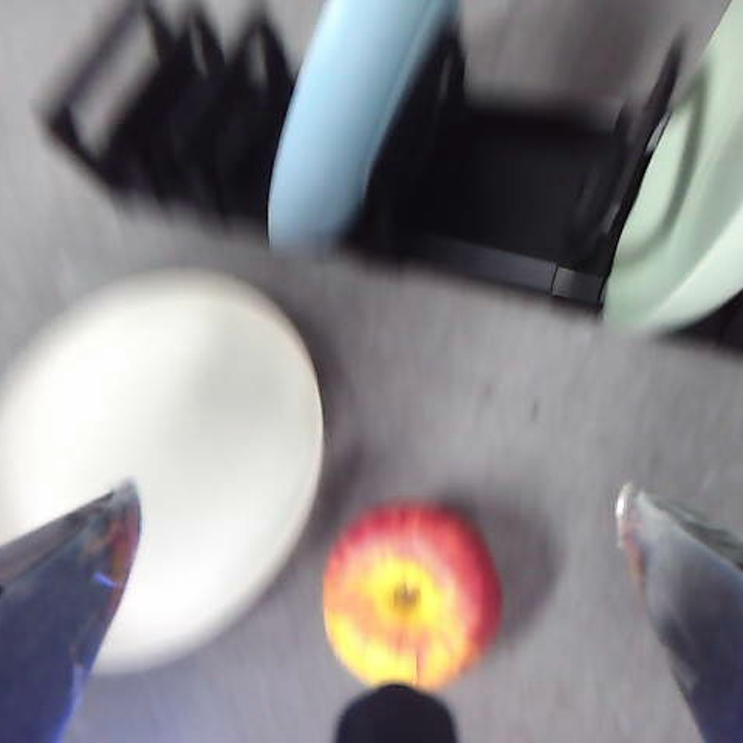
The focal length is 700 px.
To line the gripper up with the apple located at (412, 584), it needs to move 1 centimeter right.
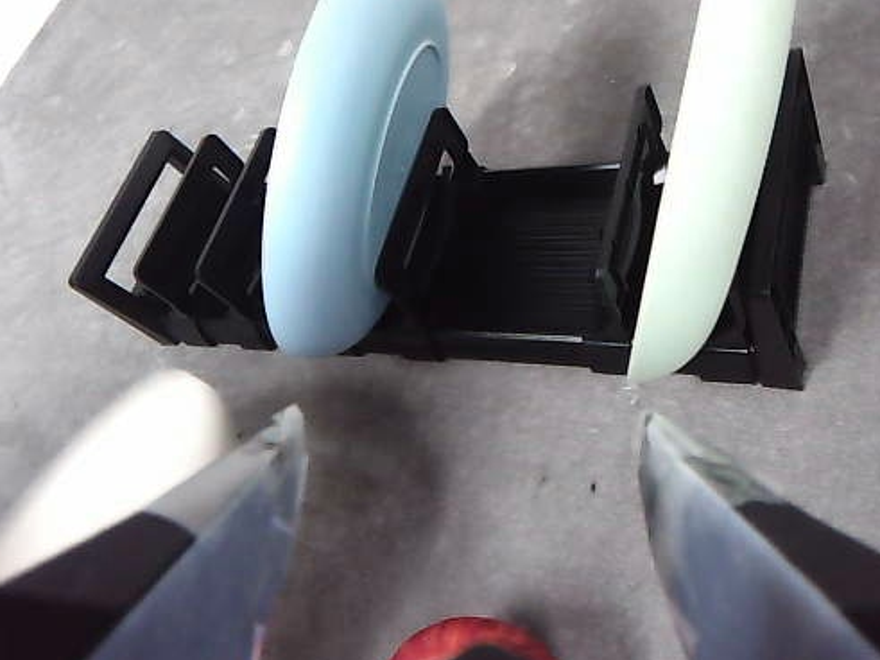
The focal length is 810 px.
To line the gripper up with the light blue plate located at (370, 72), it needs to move 4 centimeters left.
